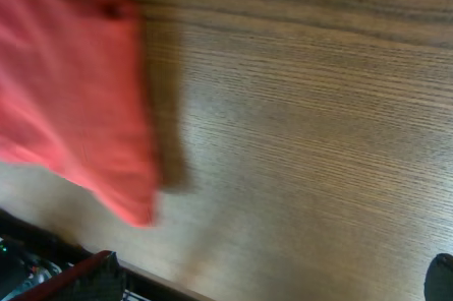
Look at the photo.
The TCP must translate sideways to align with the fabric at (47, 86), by 6.5 inches to the left.
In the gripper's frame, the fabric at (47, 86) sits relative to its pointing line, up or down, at 0.5 inches up.
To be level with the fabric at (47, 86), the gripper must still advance 6.3 inches.
